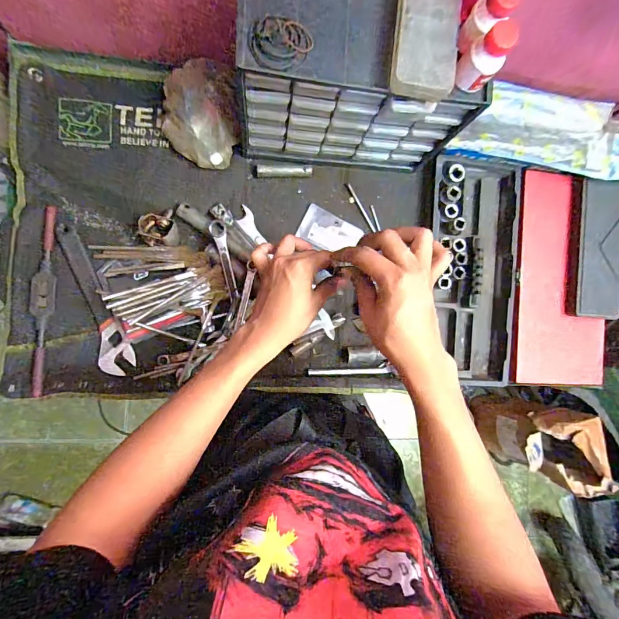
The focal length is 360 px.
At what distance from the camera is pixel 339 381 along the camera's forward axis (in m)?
0.590

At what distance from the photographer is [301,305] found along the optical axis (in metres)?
0.419

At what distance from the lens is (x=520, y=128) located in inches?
22.95

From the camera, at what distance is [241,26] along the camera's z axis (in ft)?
1.257

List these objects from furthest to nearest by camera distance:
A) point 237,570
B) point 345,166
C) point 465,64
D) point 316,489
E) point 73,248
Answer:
point 345,166 > point 73,248 > point 465,64 > point 316,489 > point 237,570

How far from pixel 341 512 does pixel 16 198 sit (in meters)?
0.592

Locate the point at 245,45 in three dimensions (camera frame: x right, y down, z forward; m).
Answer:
(-0.066, -0.276, 0.387)

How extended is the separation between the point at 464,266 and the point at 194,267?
44.3 centimetres

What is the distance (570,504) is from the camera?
1430mm

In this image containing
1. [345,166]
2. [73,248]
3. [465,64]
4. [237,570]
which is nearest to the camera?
[237,570]

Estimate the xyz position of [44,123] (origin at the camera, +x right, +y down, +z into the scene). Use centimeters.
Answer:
(-38.6, -27.0, 53.8)

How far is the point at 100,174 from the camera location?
561mm

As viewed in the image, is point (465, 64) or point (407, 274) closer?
point (407, 274)

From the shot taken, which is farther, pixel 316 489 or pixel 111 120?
pixel 111 120

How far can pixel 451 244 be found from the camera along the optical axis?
2.009 feet

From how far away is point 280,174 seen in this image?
1.962 ft

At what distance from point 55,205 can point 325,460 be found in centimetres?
53.5

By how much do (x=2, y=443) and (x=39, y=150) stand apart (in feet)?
3.539

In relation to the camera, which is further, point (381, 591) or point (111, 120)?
point (111, 120)

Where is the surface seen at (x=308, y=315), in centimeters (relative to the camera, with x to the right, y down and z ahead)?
(-0.1, 0.8, 42.9)

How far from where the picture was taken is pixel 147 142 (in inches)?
22.18

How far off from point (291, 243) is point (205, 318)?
0.194 metres

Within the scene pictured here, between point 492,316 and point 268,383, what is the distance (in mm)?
417
